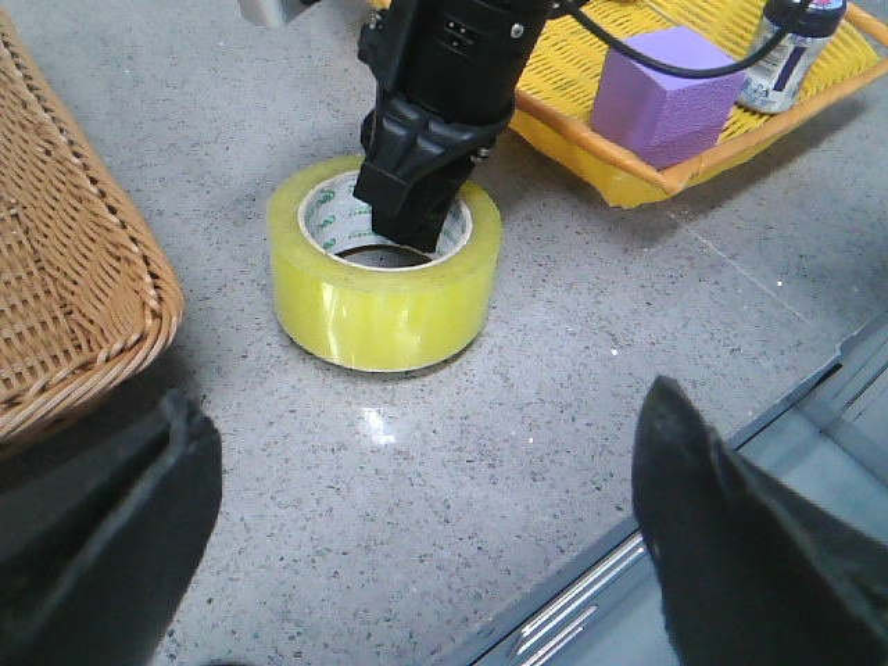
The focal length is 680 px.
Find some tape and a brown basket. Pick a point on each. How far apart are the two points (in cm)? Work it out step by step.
Tape: at (378, 318), depth ≈ 29.3 cm
Brown basket: at (90, 294), depth ≈ 31.2 cm
Difference across the image ≈ 13.3 cm
Depth difference = 31.2 - 29.3 = 1.9 cm
Distance = √(difference across the image² + depth difference²) = √(13.3² + 1.9²) = 13.4 cm
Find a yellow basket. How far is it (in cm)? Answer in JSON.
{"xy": [559, 82], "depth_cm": 49.9}
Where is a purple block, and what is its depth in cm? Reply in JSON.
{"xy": [663, 117], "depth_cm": 39.7}
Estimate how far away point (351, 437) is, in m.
0.307
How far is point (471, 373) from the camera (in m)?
0.334
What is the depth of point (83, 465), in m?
0.080
